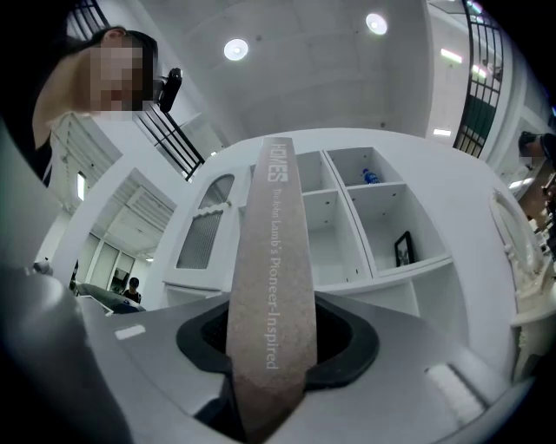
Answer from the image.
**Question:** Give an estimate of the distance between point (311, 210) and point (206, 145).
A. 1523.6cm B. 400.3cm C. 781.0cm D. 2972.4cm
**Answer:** B

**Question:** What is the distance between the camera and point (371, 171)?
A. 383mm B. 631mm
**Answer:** B

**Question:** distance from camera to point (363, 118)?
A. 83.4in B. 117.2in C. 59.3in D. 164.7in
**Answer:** B

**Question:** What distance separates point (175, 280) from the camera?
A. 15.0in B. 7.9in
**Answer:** A

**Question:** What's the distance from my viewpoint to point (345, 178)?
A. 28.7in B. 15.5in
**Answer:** A

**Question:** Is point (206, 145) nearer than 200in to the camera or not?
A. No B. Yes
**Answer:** B

